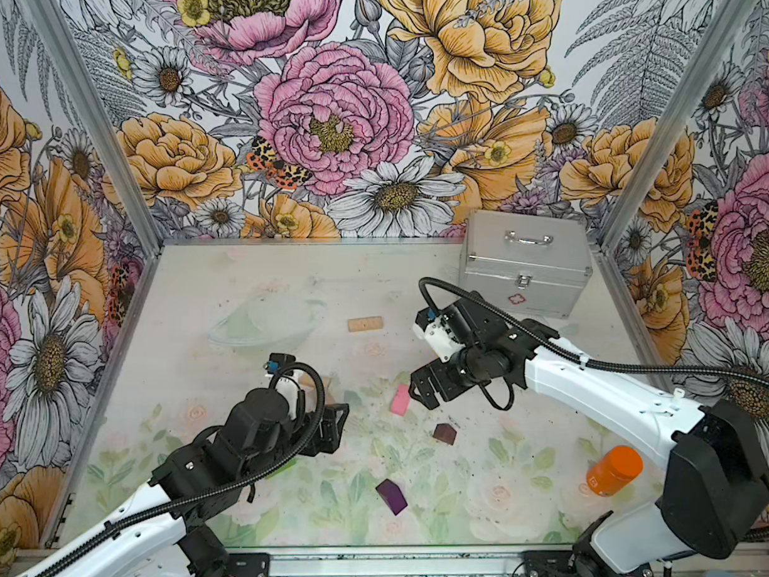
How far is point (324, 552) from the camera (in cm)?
79.2
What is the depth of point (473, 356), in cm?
69.8
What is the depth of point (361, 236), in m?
1.275
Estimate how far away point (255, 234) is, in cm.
126.4
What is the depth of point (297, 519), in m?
0.809
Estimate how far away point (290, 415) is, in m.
0.592
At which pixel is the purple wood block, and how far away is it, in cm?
(391, 494), 83.3 cm
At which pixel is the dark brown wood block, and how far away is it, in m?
(444, 431), 0.895 m
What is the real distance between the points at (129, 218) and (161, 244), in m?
0.126
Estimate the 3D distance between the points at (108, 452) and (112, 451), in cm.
0.9
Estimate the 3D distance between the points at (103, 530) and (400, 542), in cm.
48.5
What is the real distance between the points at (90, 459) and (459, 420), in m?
0.695
